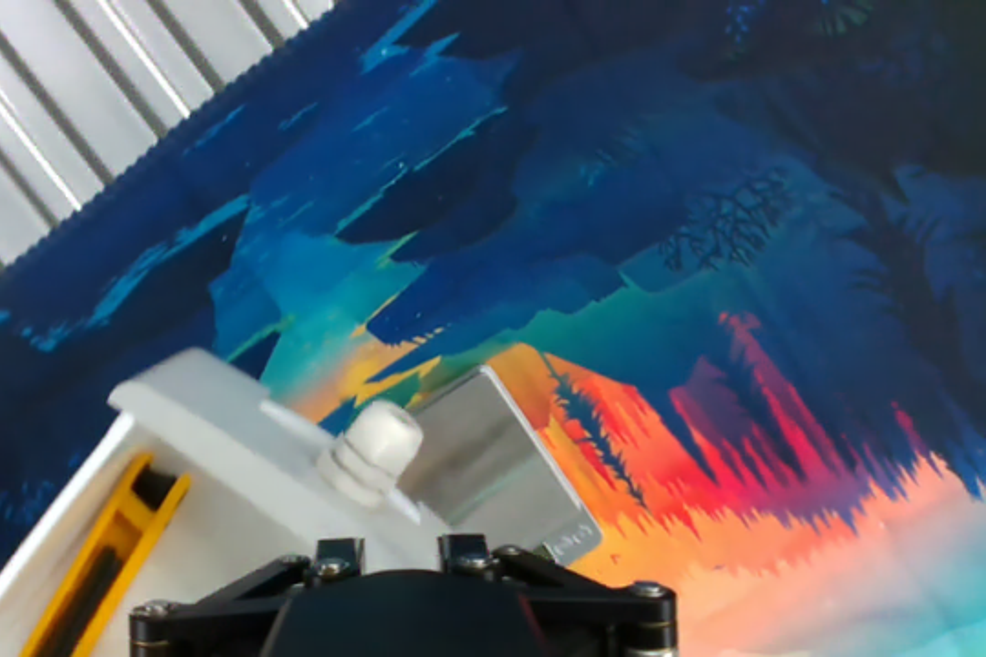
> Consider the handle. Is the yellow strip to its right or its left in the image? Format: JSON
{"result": "left"}
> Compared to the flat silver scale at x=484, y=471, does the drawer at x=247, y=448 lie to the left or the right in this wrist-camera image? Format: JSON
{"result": "left"}
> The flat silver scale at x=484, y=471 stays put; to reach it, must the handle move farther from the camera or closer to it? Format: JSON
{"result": "farther"}
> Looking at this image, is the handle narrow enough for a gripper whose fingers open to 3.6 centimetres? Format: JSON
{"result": true}
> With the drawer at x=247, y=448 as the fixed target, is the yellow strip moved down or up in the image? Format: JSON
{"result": "up"}
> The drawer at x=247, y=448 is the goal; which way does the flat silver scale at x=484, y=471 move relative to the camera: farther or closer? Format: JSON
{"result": "closer"}
